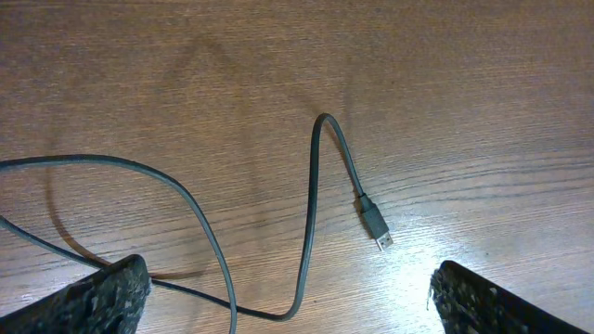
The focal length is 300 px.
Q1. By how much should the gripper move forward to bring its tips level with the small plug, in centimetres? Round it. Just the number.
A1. 13

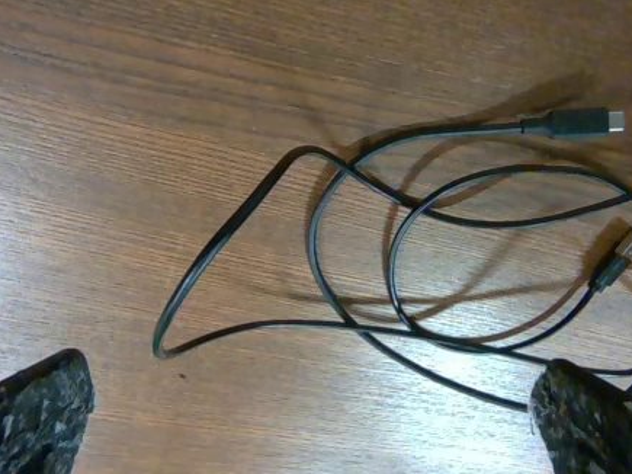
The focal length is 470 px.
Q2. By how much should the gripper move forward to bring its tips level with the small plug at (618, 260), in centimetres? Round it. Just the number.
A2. 13

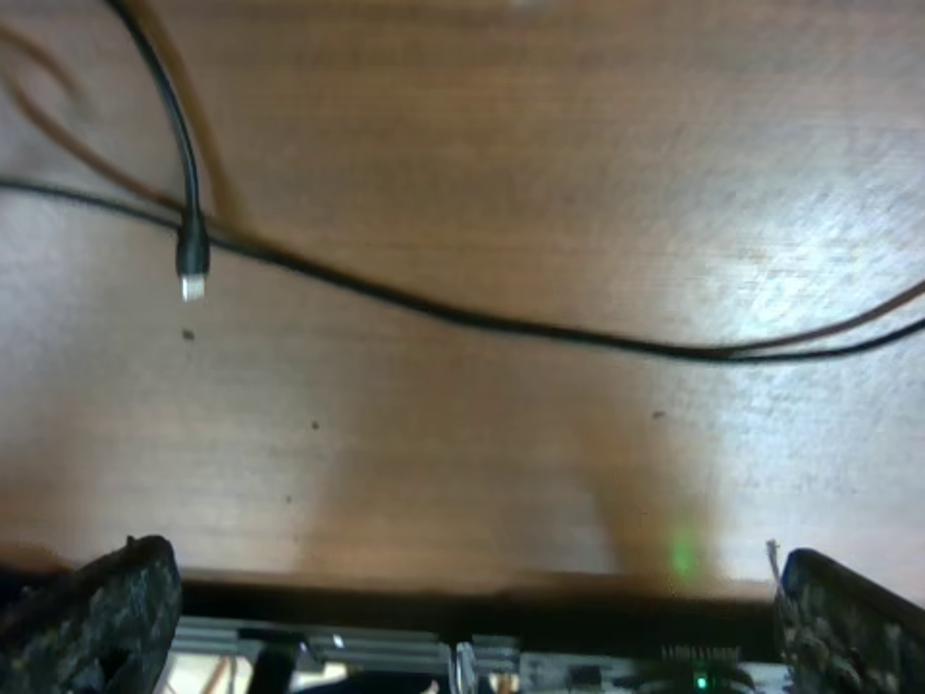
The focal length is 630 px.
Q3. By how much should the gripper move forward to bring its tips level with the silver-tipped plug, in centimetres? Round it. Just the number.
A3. 13

